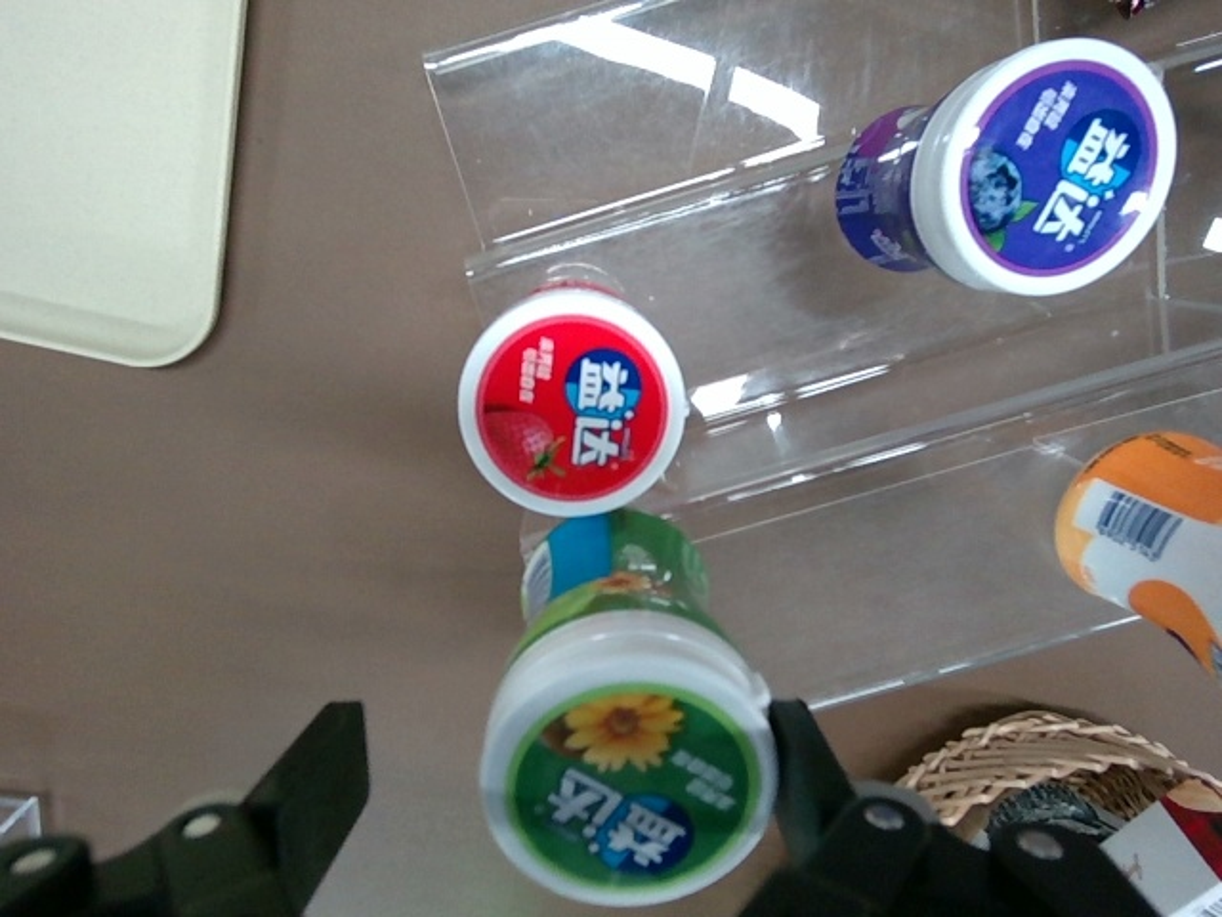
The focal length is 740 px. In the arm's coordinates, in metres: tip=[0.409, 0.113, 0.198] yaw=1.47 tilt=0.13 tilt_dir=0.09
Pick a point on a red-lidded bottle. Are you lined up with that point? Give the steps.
Red-lidded bottle: at (571, 402)
Going straight down, the gripper lands at: (573, 712)
Offset right in the picture ≈ 0.001 m
Offset up in the picture ≈ 0.060 m
Picture right, in the arm's axes = (cos(yaw), sin(yaw)) = (cos(1.47), sin(1.47)) = (0.101, 0.995)
Picture up, in the arm's axes = (-sin(yaw), cos(yaw)) = (-0.995, 0.101)
Move = offset right * picture right + offset up * picture up = 0.001 * (0.101, 0.995) + 0.060 * (-0.995, 0.101) = (-0.060, 0.007) m
New position = tip + move = (0.409, 0.113) + (-0.060, 0.007) = (0.349, 0.120) m
Length of the move = sqrt((-0.060)^2 + 0.007^2) = 0.060 m
Lined up (within 0.02 m)? 0.060 >= 0.02, so no
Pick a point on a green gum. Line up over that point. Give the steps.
Green gum: at (627, 774)
Going straight down, the gripper lands at: (573, 712)
Offset right in the picture ≈ 0.011 m
Offset up in the picture ≈ 0.003 m
Picture right, in the arm's axes = (cos(yaw), sin(yaw)) = (cos(1.47), sin(1.47)) = (0.101, 0.995)
Picture up, in the arm's axes = (-sin(yaw), cos(yaw)) = (-0.995, 0.101)
Move = offset right * picture right + offset up * picture up = 0.011 * (0.101, 0.995) + 0.003 * (-0.995, 0.101) = (-0.002, 0.011) m
New position = tip + move = (0.409, 0.113) + (-0.002, 0.011) = (0.407, 0.124) m
Length of the move = sqrt((-0.002)^2 + 0.011^2) = 0.011 m
Lined up to begin with (within 0.02 m)? 0.011 < 0.02, so yes
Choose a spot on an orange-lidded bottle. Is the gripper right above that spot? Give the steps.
Orange-lidded bottle: at (1148, 547)
Going straight down, the gripper lands at: (573, 712)
Offset right in the picture ≈ 0.139 m
Offset up in the picture ≈ 0.022 m
Picture right, in the arm's axes = (cos(yaw), sin(yaw)) = (cos(1.47), sin(1.47)) = (0.101, 0.995)
Picture up, in the arm's axes = (-sin(yaw), cos(yaw)) = (-0.995, 0.101)
Move = offset right * picture right + offset up * picture up = 0.139 * (0.101, 0.995) + 0.022 * (-0.995, 0.101) = (-0.008, 0.141) m
New position = tip + move = (0.409, 0.113) + (-0.008, 0.141) = (0.401, 0.254) m
Length of the move = sqrt((-0.008)^2 + 0.141^2) = 0.141 m
Lined up (within 0.02 m)? 0.141 >= 0.02, so no
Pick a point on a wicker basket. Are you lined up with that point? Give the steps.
Wicker basket: at (1011, 767)
Going straight down, the gripper lands at: (573, 712)
Offset right in the picture ≈ 0.198 m
Offset up in the picture ≈ -0.147 m
Picture right, in the arm's axes = (cos(yaw), sin(yaw)) = (cos(1.47), sin(1.47)) = (0.101, 0.995)
Picture up, in the arm's axes = (-sin(yaw), cos(yaw)) = (-0.995, 0.101)
Move = offset right * picture right + offset up * picture up = 0.198 * (0.101, 0.995) + (-0.147) * (-0.995, 0.101) = (0.166, 0.182) m
New position = tip + move = (0.409, 0.113) + (0.166, 0.182) = (0.575, 0.295) m
Length of the move = sqrt(0.166^2 + 0.182^2) = 0.246 m
Lined up (within 0.02 m)? 0.246 >= 0.02, so no
